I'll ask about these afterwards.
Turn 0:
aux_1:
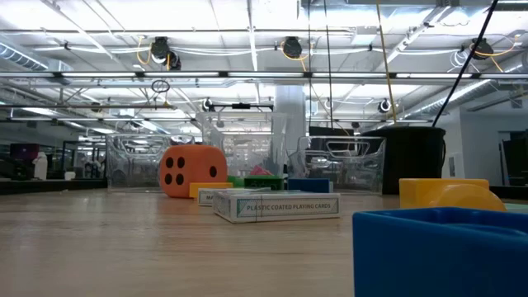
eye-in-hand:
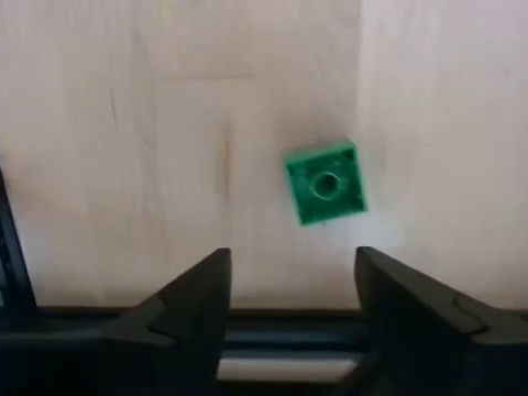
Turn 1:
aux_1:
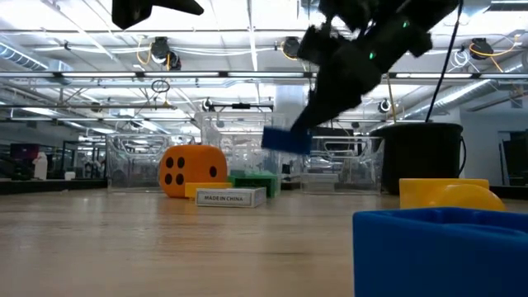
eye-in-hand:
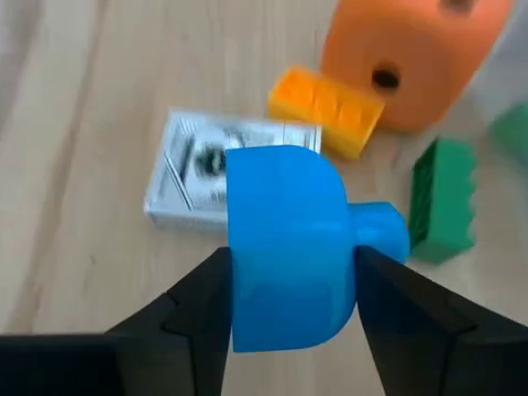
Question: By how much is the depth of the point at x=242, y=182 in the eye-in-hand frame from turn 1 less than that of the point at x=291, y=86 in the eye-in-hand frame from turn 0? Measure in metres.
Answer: 0.052

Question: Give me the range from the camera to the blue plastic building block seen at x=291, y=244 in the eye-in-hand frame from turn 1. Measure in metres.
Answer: 0.100

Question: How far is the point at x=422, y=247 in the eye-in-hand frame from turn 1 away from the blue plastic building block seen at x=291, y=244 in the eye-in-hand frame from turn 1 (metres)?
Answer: 0.110

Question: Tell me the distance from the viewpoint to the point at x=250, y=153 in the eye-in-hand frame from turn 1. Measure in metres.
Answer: 0.116

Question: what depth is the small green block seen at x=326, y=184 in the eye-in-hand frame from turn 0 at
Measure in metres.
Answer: 0.157

